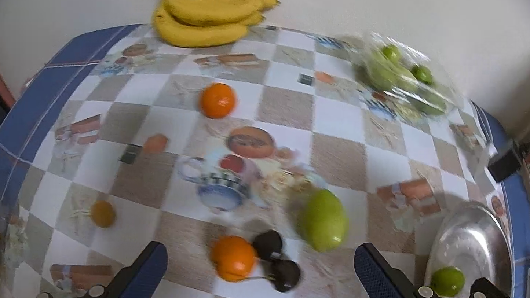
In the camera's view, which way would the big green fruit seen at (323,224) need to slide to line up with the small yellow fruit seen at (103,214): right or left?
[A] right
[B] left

[B] left

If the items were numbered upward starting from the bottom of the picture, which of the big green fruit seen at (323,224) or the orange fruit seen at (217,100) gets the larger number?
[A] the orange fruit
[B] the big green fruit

[A] the orange fruit

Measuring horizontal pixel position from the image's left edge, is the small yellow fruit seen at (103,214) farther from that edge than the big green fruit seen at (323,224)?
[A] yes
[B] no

[B] no

